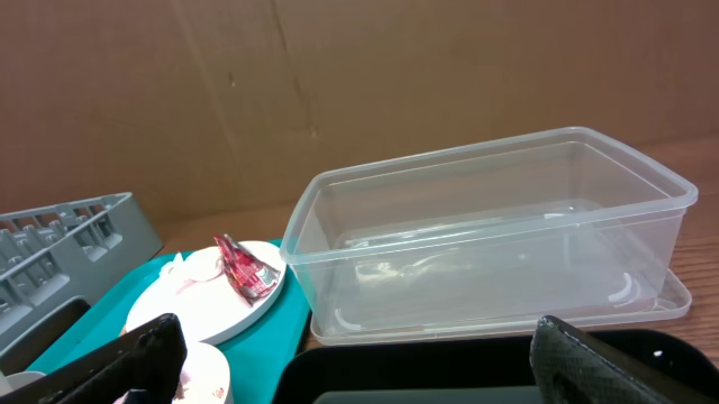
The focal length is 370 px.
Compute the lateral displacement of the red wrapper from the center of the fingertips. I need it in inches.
5.0 inches to the left
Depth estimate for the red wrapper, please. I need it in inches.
17.2 inches
